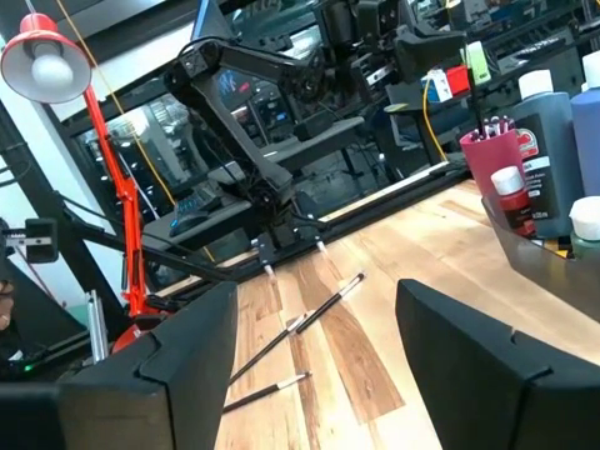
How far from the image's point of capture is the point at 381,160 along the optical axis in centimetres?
354.8

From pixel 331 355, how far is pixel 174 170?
341.3 centimetres

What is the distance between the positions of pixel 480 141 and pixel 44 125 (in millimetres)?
3773

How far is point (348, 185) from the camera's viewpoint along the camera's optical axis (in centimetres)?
372.9

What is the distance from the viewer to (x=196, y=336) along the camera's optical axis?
71mm

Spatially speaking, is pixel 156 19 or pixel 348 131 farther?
pixel 156 19

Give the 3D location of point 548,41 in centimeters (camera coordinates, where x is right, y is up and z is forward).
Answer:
(139.5, 103.2, 232.4)

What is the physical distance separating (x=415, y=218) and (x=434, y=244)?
0.127 meters

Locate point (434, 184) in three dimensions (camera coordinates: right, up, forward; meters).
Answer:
(0.260, 0.079, 0.800)

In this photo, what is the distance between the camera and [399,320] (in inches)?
4.15

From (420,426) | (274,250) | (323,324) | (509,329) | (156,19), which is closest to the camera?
(509,329)

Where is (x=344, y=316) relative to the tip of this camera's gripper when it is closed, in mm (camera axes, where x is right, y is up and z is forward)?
(48, -95, 396)

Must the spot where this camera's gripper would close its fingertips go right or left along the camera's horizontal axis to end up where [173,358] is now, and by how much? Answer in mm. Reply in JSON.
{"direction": "left", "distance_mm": 27}

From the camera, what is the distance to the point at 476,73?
2.281 m

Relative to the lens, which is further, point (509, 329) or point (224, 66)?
point (224, 66)

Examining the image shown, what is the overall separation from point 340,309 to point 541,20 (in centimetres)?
394.6

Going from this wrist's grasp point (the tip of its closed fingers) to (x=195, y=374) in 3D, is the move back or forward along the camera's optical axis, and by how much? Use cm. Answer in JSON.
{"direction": "back", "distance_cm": 4.0}

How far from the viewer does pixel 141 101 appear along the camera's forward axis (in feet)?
11.438

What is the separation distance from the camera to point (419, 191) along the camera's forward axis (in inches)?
31.20

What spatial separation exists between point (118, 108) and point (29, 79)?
315.0 cm

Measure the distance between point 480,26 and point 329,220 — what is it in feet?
11.082

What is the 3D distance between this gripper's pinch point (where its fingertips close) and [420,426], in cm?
25.9

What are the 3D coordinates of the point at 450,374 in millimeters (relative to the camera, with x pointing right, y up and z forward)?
(29, -29, 80)

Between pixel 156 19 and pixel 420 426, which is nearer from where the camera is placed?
pixel 420 426

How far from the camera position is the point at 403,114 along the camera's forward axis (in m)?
2.702

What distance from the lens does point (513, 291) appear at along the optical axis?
1.372 ft

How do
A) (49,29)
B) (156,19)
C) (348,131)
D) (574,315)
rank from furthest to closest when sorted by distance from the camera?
(156,19) > (348,131) > (49,29) > (574,315)
